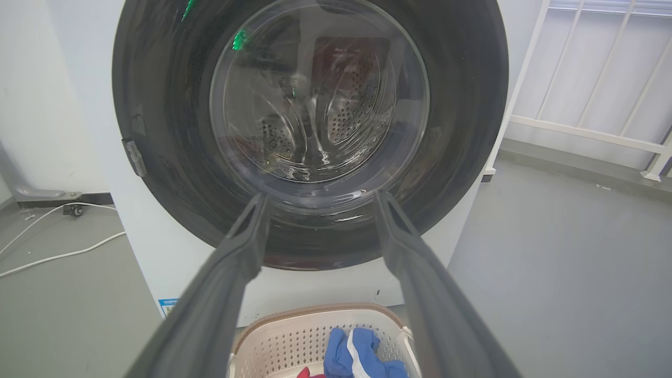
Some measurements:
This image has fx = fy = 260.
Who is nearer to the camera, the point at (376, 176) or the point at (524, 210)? The point at (376, 176).
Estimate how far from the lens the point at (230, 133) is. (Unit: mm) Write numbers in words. Three hundred sixty-seven millimetres.
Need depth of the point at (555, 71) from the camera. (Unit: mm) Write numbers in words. One thousand three hundred eighty-two millimetres.
